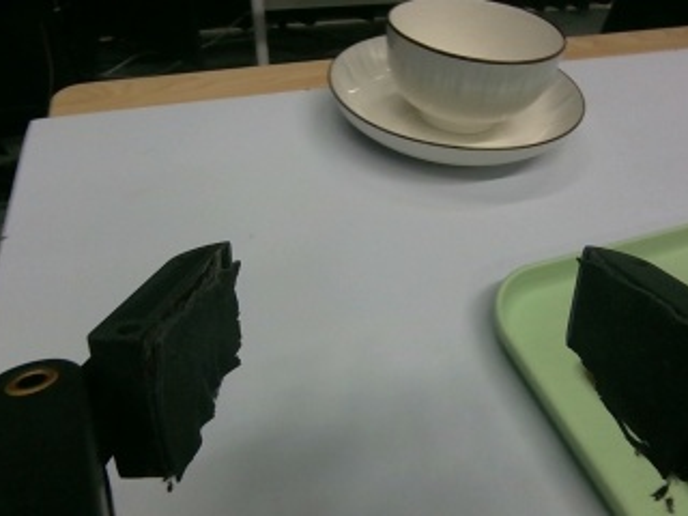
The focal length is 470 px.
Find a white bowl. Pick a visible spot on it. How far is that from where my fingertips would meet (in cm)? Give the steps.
Where the fingertips would meet: at (401, 289), depth ≈ 11.4 cm
White bowl: at (482, 33), depth ≈ 33.7 cm
Ahead = object depth − fingertip depth = 33.7 − 11.4 = 22.3 cm
Right of the fingertips ≈ 7.8 cm
Down from the fingertips ≈ -17.1 cm
Total distance = √(ahead² + right² + down²) = √(22.3² + 7.8² + (-17.1)²) = 29.2 cm
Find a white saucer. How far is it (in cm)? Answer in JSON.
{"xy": [379, 102], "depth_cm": 35.2}
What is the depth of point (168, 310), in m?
0.071
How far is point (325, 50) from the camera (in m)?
1.896
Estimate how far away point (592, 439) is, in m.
0.182
